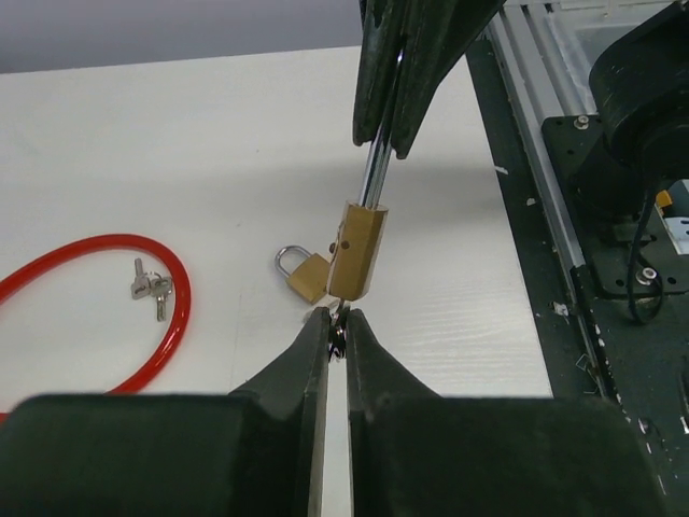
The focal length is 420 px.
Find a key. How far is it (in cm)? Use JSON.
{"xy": [162, 285], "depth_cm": 36.2}
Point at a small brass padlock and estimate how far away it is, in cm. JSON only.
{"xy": [307, 279], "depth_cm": 34.7}
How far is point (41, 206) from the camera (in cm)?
42.4
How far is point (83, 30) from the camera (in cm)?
54.7
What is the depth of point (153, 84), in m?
0.51
